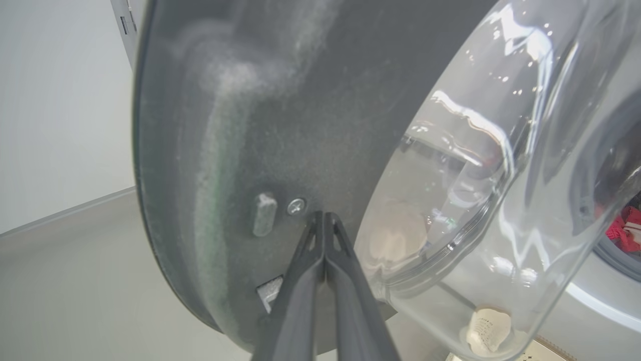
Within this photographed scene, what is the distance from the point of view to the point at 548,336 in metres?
0.401

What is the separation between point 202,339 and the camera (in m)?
0.473

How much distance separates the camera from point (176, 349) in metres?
0.452
